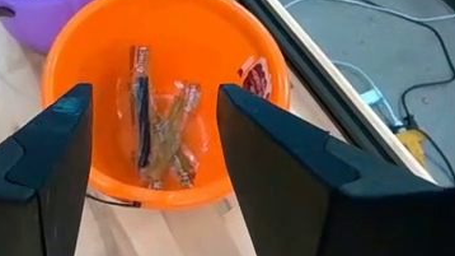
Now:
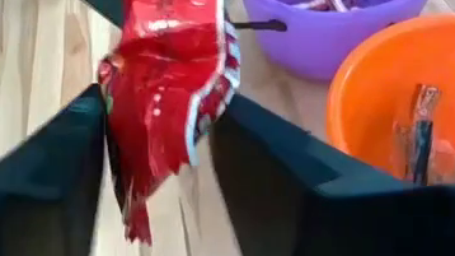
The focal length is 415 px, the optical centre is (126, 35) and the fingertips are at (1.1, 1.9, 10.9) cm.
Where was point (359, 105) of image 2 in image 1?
[81, 73]
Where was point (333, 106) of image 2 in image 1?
[48, 81]
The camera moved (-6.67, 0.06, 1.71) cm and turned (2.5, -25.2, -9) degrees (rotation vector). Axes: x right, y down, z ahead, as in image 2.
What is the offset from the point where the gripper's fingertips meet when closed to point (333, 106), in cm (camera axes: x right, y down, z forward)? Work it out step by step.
Match in image 1: (48, 81)
Lens distortion: small
Corrected for the turn = (48, 81) rotated by (-2.5, 25.2, 9) degrees = (225, 102)
Shift in x = 225 − 333 = -108 px
Pixels from centre = 225 − 126 = 99 px
Depth = (focal length × move right − pixels from centre × move ahead) / shift = (415 × (-6.67) − 99 × 1.71) / (-108) = (-2768.05 − 169.29) / (-108) = -2937.34 / (-108) = 27.2 cm
Right of the camera = (x − centre x) × depth / focal length = (333 − 126) × 27.2 / 415 = 13.6 cm
Down from the camera = (y − centre y) × depth / focal length = (106 − 35) × 27.2 / 415 = 4.7 cm
Offset = (right, down, depth) − fingertips = (13.6, 4.7, 27.2) − (1.1, 1.9, 10.9) = (12.5, 2.8, 16.3) cm
Would the fingertips close on that exact spot? no
